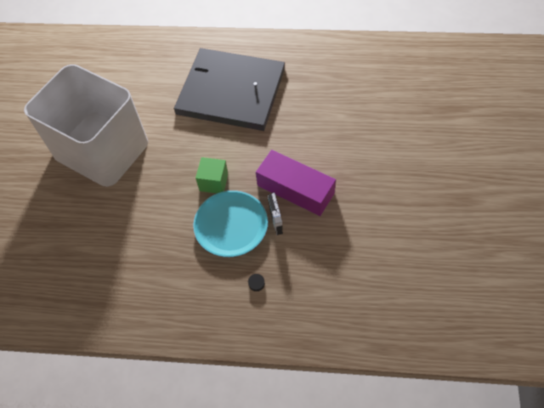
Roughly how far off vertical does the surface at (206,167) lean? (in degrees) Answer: 90
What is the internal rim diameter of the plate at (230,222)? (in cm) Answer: 13.6
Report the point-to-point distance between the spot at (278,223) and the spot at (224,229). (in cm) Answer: 11.4
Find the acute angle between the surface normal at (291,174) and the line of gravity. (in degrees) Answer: 0
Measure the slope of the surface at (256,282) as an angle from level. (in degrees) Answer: 0
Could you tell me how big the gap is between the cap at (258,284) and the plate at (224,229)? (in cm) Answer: 4.4
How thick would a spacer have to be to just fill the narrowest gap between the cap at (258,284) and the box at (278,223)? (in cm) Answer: 8.9
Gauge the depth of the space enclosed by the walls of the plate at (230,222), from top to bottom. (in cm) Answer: 1.2
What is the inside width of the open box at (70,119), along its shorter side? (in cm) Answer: 13.9
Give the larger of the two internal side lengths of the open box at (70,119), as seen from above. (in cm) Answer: 16.2
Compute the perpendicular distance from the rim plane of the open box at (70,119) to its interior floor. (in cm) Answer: 14.9
